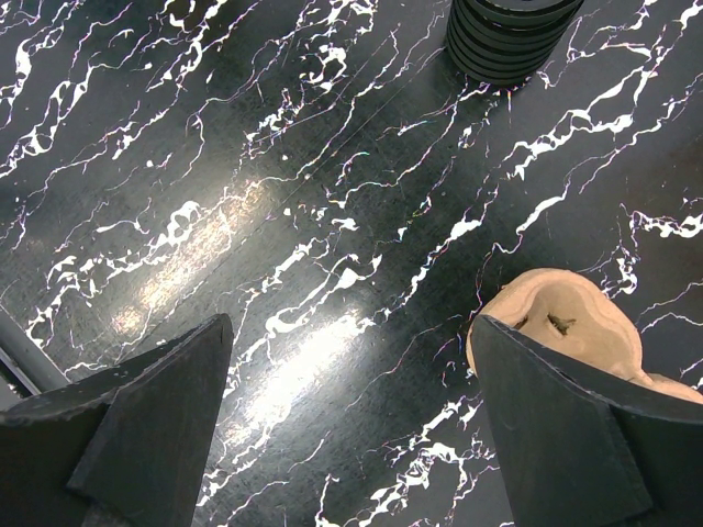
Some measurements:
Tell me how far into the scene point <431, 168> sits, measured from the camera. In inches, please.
~14.9 inches
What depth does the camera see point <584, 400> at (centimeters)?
~7.7 centimeters
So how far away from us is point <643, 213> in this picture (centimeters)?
~36.7 centimeters
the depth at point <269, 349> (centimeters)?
~38.6 centimeters
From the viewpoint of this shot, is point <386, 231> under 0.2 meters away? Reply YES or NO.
NO
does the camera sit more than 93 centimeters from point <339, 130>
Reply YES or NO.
NO
